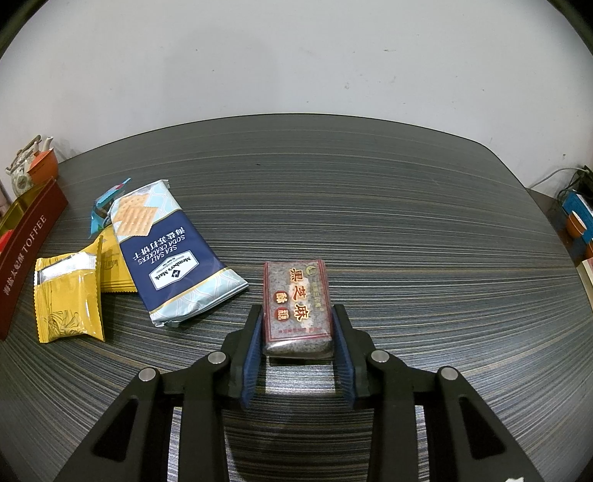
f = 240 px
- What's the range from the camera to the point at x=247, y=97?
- Close to 0.350 m.
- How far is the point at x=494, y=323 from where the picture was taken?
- Somewhere near 0.125 m.
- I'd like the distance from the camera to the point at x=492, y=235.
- Estimated at 0.183 m.
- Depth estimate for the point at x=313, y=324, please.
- The camera is 0.108 m from the point at x=313, y=324.
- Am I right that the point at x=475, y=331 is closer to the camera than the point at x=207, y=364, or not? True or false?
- false
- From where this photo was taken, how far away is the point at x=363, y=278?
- 0.155 m from the camera.
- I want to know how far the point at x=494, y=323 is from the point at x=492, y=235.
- Straight line: 0.103 m.
